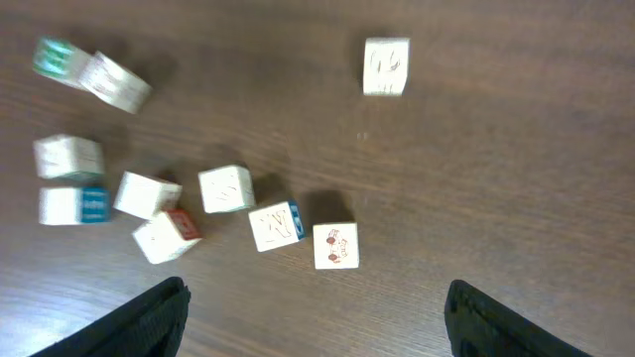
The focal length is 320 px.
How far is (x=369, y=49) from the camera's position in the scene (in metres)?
0.230

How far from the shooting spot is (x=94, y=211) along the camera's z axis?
0.889 ft

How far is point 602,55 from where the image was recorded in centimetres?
23.6

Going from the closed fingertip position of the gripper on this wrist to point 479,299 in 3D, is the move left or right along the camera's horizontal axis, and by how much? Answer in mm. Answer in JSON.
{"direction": "right", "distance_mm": 41}

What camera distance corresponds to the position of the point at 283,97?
0.270 metres

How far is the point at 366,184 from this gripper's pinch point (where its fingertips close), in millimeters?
166

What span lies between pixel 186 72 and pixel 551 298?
0.340m

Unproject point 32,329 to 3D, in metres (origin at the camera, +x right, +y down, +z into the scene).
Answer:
(-0.251, 0.135, 0.284)

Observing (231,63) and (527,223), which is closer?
(527,223)

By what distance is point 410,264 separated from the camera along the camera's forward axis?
0.794ft

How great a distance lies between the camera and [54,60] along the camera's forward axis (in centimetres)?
27.0

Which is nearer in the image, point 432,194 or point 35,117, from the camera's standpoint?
point 432,194

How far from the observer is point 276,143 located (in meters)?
0.267

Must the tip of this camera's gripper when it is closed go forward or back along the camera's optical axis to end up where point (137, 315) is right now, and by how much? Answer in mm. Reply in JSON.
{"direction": "back", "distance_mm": 25}

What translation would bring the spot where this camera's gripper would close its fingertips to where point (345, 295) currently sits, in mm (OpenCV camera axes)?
(24, 55, 152)

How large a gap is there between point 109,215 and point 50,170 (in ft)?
0.189

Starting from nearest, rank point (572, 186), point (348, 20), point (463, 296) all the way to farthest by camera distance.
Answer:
point (463, 296)
point (572, 186)
point (348, 20)

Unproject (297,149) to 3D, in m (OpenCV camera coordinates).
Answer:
(-0.014, -0.023, 0.264)

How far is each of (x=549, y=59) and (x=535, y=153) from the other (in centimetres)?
7.3

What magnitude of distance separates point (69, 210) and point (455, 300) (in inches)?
11.33

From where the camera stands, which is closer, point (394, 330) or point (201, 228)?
point (394, 330)

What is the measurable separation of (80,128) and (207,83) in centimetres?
13.0

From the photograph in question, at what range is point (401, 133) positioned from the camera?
0.828 ft

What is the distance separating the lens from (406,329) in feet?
0.782

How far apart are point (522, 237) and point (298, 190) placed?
0.558ft

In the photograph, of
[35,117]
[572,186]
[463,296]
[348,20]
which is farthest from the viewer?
[35,117]

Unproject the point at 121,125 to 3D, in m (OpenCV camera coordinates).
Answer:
(-0.175, -0.047, 0.290)
